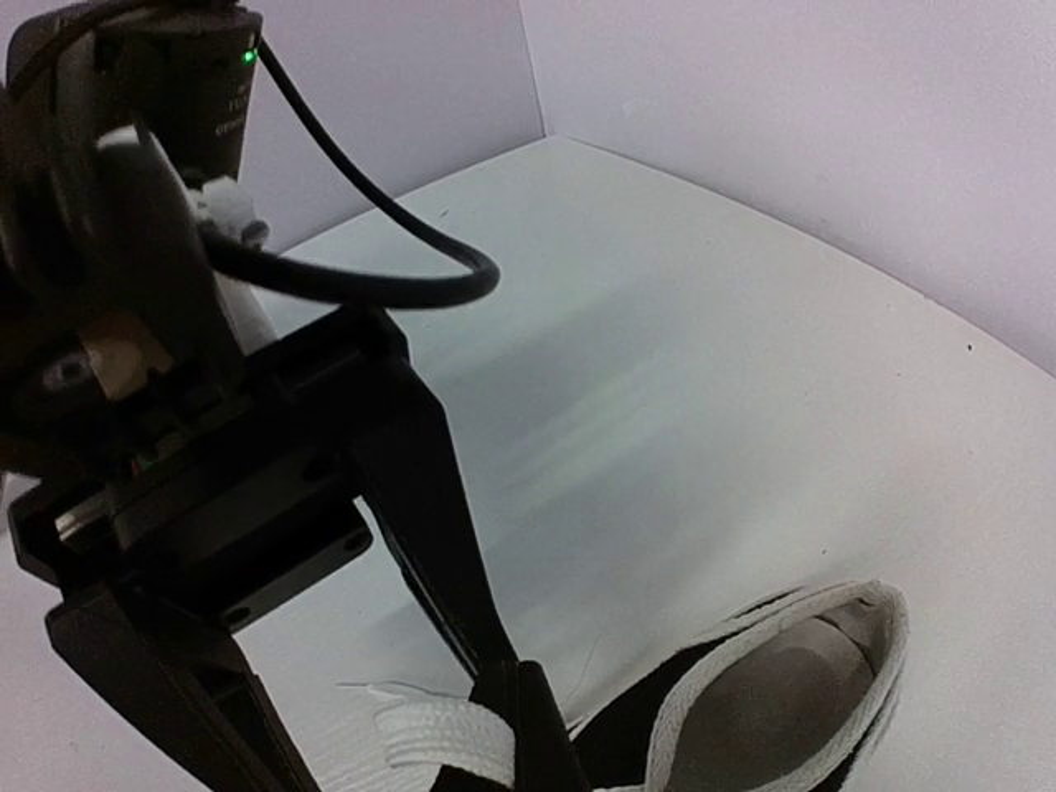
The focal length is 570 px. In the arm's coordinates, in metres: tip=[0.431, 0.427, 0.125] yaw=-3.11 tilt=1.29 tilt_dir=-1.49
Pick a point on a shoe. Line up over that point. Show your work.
Shoe: at (779, 700)
Where the gripper would land: (576, 779)
Offset right in the picture ~ 0.081 m
Offset up in the picture ~ 0.017 m
Picture right, in the arm's axes = (cos(yaw), sin(yaw)) = (cos(-3.11), sin(-3.11)) = (-1.000, -0.032)
Picture up, in the arm's axes = (-sin(yaw), cos(yaw)) = (0.032, -1.000)
Move = offset right * picture right + offset up * picture up = 0.081 * (-1.000, -0.032) + 0.017 * (0.032, -1.000) = (-0.080, -0.020) m
Goal = tip + move = (0.431, 0.427) + (-0.080, -0.020) = (0.351, 0.407) m
Length of the move = sqrt((-0.080)**2 + (-0.020)**2) = 0.082 m
Lined up to begin with (within 0.02 m)? 0.082 >= 0.02, so no
